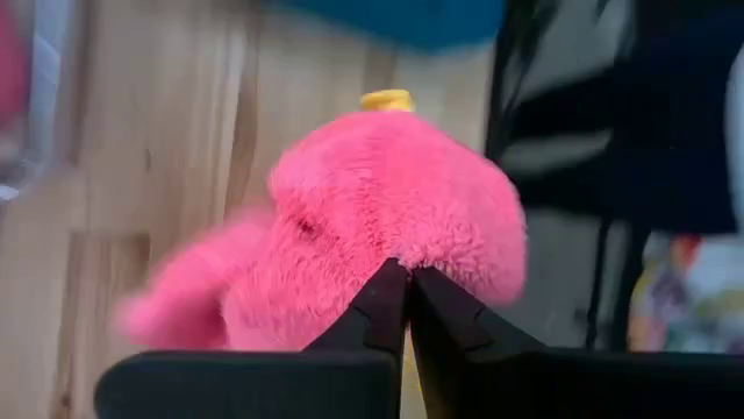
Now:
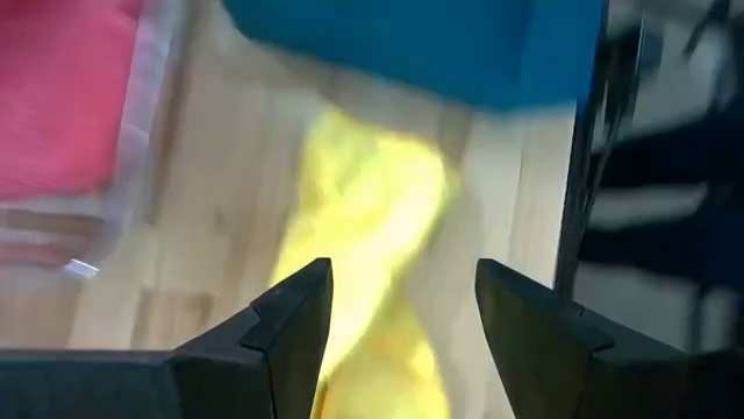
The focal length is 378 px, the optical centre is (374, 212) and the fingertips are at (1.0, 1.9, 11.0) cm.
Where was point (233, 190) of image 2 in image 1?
[159, 131]
